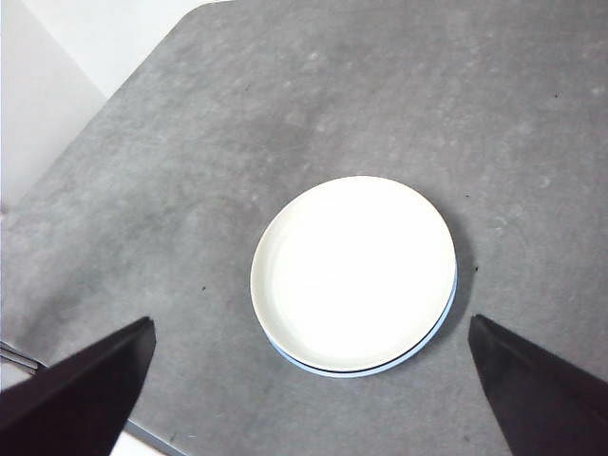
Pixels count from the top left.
Is the white plate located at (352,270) inside 20 centimetres of the manipulator's finger tips? (Y/N)
Answer:
N.
I want to know the distance between the gripper fingertips and the blue plate crescent. Round it. Write numbers in words.
Answer:
Twenty-seven centimetres.
